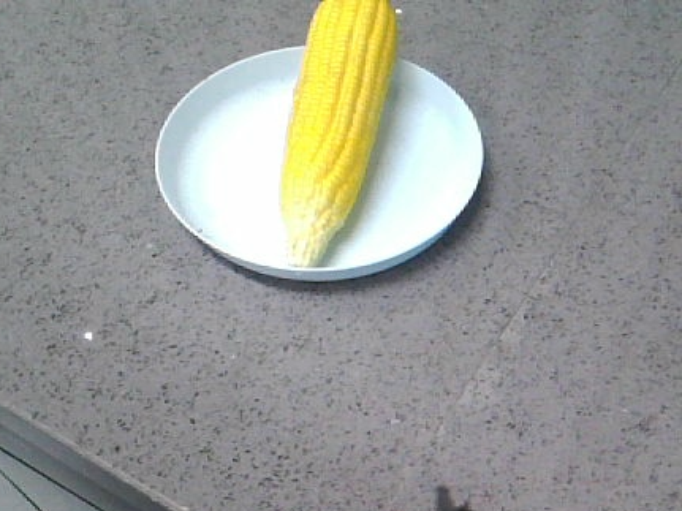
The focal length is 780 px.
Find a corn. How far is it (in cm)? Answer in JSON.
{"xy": [347, 67], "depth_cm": 42.6}
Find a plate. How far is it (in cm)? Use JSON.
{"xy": [220, 143], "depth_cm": 45.8}
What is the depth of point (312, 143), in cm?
40.6
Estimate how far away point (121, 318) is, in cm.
39.3
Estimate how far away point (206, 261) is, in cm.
41.6
